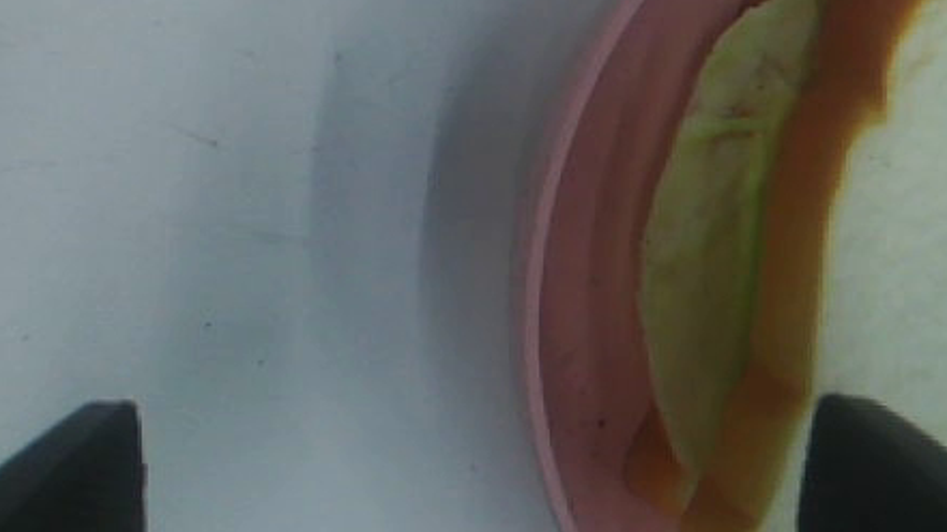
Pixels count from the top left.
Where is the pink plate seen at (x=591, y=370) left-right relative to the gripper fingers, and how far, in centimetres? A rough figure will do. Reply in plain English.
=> To be in line with the pink plate seen at (x=591, y=370), the fingertips should slide 3 centimeters right.
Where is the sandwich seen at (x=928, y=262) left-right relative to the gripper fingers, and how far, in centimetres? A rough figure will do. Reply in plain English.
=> To be in line with the sandwich seen at (x=928, y=262), the fingertips should slide 9 centimeters right.
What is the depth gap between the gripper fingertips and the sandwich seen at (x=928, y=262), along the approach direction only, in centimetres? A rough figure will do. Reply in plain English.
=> Depth-wise, along the approach, the sandwich seen at (x=928, y=262) lies in front of the fingers by 9 centimeters.
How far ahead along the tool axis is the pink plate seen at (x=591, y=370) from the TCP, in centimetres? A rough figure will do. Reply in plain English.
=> The approach depth from the fingertips to the pink plate seen at (x=591, y=370) is about 10 centimeters.
